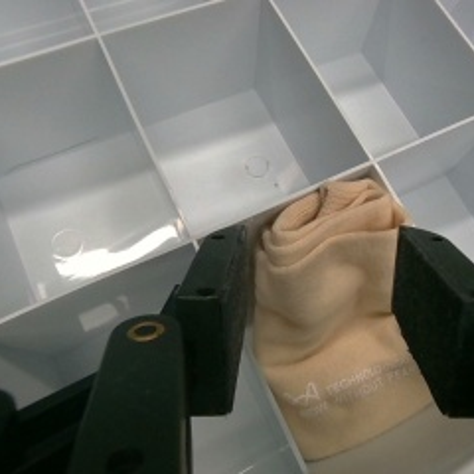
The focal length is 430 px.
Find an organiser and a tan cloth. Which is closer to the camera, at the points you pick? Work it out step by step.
Organiser: at (89, 129), depth ≈ 17.8 cm
Tan cloth: at (336, 362), depth ≈ 14.0 cm
Compare the depths: 14.0 < 17.8
Closer to the camera: tan cloth
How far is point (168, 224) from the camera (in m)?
0.179
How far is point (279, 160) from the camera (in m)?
0.195
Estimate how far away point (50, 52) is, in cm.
13.8
